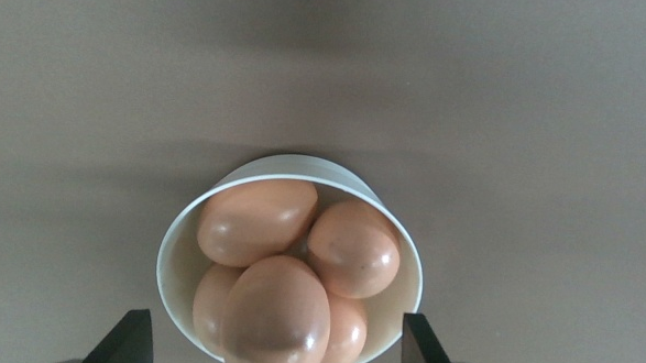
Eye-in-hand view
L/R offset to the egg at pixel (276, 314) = 0.2 centimetres left
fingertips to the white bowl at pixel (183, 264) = 6.4 centimetres
